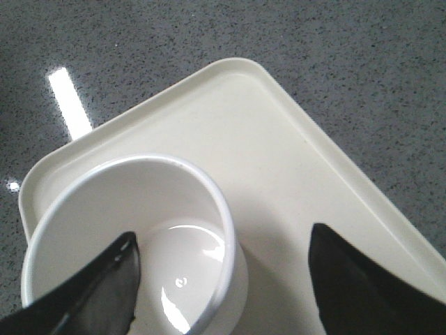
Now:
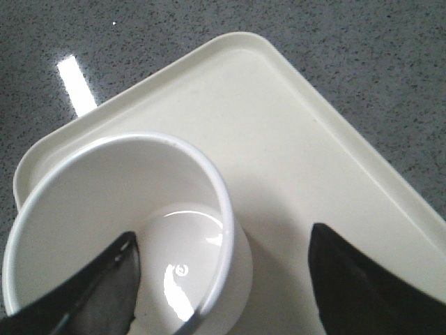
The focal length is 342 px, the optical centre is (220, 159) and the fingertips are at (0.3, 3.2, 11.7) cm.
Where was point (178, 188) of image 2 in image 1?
[179, 204]
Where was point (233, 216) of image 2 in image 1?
[233, 231]
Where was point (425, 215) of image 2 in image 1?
[405, 230]
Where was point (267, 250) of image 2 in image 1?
[262, 261]
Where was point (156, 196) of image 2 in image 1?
[158, 212]
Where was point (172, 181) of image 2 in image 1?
[174, 198]
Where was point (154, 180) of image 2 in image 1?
[158, 197]
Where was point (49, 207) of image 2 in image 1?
[63, 222]
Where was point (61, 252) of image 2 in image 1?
[73, 263]
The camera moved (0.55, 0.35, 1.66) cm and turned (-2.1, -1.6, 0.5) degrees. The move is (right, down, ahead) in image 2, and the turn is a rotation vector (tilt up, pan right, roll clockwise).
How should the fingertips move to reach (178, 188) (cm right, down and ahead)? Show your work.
In image 1: (179, 204)
Lens distortion: small, but there's too little parallax to triangulate reliably
Depth by eye ≈ 19.8 cm
Right of the camera = (x - centre x) * depth / focal length = (178 - 220) * 19.8 / 342 = -2.4 cm
Down from the camera = (y - centre y) * depth / focal length = (188 - 159) * 19.8 / 342 = 1.7 cm
Offset = (right, down, depth) - fingertips = (-2.4, 1.7, 19.8) - (0.3, 3.2, 11.7) = (-2.7, -1.5, 8.1) cm
Is that point where the fingertips would close? no
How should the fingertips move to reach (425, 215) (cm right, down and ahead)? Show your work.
In image 1: (405, 230)
Lens distortion: small
Without the rotation = (405, 230) rotated by (2.1, 1.6, -0.5) degrees = (417, 216)
Disparity in x = 417 - 425 = -8 px, too small to triangulate
Depth by eye ≈ 19.2 cm
Right of the camera ≈ 11.3 cm
Down from the camera ≈ 3.1 cm
Offset = (right, down, depth) - fingertips = (11.3, 3.1, 19.2) - (0.3, 3.2, 11.7) = (11.0, -0.1, 7.5) cm
Is that point where the fingertips would close? no
